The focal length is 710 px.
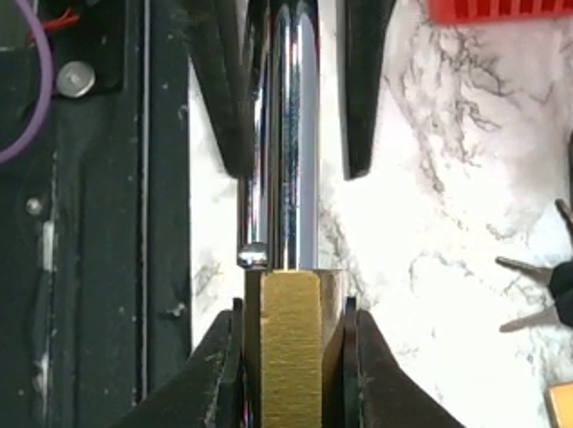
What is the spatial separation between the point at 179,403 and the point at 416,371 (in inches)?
14.28

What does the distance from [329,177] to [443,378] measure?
155 millimetres

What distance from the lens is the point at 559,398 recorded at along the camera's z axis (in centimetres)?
40.2

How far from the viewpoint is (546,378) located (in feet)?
1.376

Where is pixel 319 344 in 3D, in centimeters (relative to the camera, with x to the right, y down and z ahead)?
(0.5, 1.9, 10.1)

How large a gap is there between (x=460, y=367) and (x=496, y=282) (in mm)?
59

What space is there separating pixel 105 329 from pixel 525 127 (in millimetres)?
315

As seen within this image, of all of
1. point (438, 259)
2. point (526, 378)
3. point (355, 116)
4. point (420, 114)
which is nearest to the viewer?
point (355, 116)

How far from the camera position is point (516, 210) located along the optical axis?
457 millimetres

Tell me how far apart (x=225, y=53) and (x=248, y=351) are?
4.9 centimetres

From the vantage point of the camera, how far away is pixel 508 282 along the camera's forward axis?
0.443 metres

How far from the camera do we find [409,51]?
510 millimetres

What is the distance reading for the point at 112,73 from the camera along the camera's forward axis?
1.788 ft

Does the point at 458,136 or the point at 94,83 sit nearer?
the point at 458,136

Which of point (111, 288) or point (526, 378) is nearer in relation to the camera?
point (526, 378)

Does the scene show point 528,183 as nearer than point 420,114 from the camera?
Yes

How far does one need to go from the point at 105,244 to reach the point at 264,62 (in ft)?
1.334

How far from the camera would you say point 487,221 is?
45.8 centimetres

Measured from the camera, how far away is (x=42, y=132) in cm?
54.3

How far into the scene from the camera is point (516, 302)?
0.437 meters

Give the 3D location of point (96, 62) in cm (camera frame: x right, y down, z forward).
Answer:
(-14.3, -11.5, 55.1)

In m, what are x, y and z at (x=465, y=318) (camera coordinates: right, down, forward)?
(0.113, 0.066, 0.441)

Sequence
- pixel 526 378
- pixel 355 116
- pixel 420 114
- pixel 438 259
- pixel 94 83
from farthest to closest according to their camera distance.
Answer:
pixel 94 83, pixel 420 114, pixel 438 259, pixel 526 378, pixel 355 116
